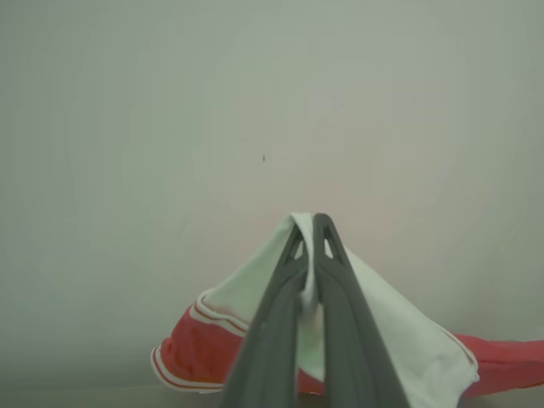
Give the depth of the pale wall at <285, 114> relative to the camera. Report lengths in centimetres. around 37.0 centimetres
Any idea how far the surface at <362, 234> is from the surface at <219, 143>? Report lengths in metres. around 0.270 metres
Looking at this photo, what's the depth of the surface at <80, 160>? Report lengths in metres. around 0.330 metres
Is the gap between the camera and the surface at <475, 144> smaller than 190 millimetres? no
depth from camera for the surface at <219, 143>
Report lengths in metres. around 0.360 metres
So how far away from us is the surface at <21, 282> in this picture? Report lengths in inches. around 13.7 inches
